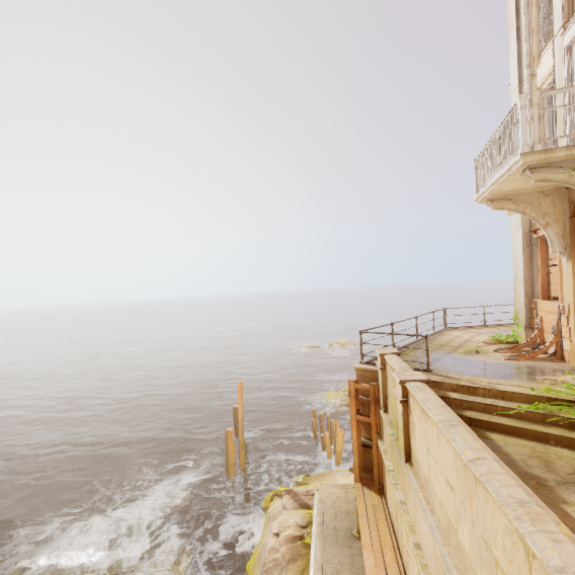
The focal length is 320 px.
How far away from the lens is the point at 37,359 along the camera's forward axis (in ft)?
209

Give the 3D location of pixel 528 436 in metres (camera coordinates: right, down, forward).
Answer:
(4.37, 2.73, 5.85)

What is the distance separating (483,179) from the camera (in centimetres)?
904

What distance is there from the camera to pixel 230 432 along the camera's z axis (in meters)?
17.7

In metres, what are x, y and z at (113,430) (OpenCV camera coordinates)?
(-14.97, 12.40, 27.24)

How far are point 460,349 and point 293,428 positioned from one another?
18697 mm

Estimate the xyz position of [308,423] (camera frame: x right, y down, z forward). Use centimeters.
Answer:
(169, 1139, 2656)

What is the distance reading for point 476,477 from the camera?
311 cm

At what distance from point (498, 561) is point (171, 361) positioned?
187 ft

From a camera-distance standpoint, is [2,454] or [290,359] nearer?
[2,454]

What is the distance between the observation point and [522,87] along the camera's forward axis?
10884 mm

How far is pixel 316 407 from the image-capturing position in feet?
96.5

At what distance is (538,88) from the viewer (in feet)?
33.7

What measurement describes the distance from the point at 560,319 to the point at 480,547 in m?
8.22

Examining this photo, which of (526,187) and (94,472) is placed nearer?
(526,187)

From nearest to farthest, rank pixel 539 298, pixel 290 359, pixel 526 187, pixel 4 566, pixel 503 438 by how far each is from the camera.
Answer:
pixel 503 438, pixel 526 187, pixel 539 298, pixel 4 566, pixel 290 359

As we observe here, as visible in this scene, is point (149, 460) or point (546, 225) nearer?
point (546, 225)

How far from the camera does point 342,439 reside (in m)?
18.7

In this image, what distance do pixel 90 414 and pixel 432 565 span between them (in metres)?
35.7

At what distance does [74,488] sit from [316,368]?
99.3ft

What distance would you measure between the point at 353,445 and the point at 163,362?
50.7m

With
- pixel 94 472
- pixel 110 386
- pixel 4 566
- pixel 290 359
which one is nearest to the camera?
pixel 4 566

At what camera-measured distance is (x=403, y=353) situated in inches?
430
